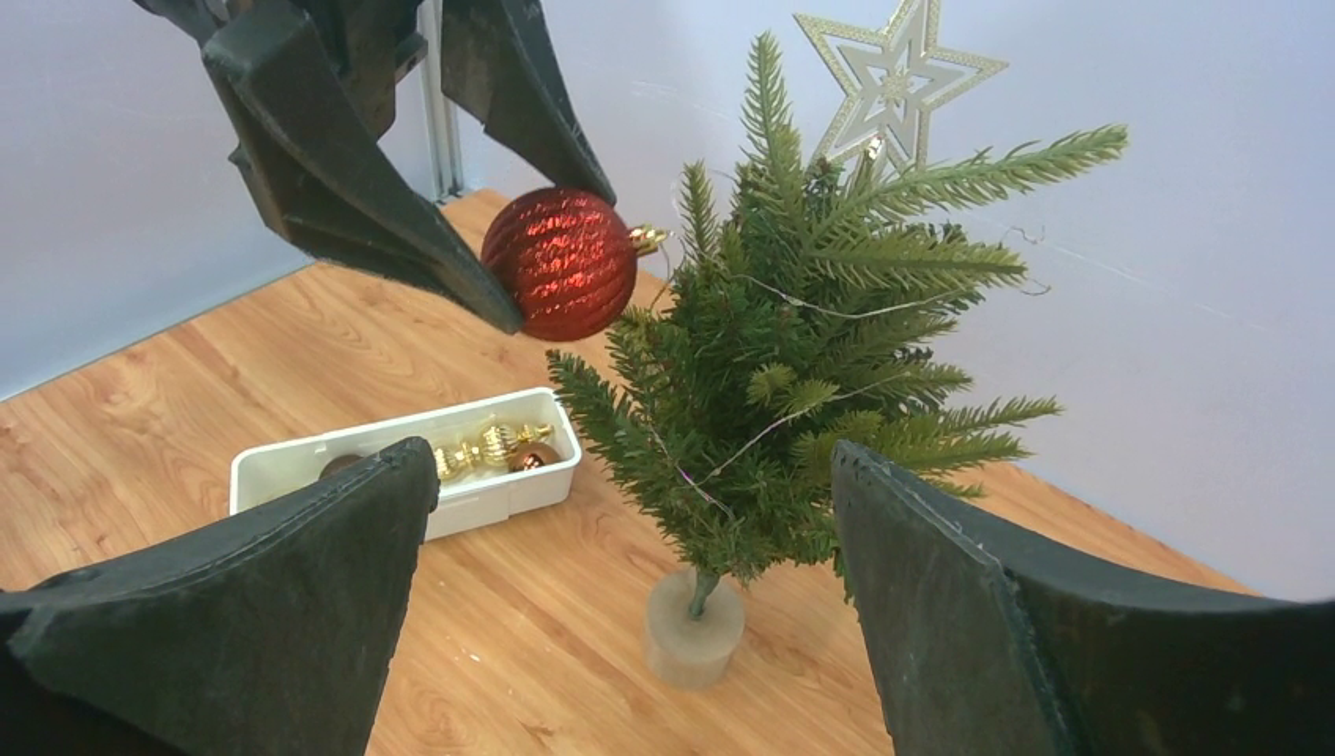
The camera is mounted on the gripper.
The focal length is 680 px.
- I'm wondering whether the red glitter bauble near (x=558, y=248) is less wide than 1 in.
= nope
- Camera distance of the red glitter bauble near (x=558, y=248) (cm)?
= 23.1
